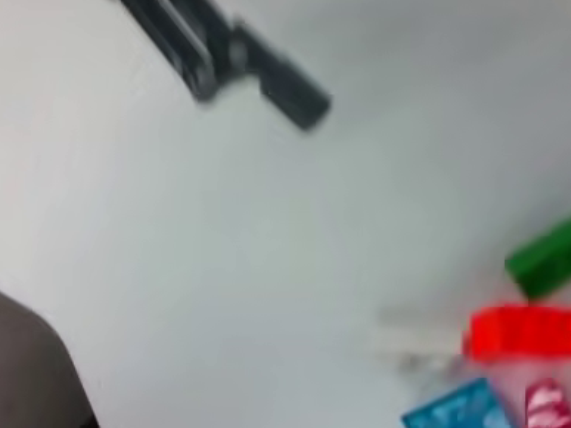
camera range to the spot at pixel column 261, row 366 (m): 0.33
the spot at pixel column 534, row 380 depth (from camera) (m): 0.30
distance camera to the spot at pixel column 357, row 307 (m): 0.32
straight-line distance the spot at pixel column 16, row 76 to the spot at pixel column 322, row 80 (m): 0.14
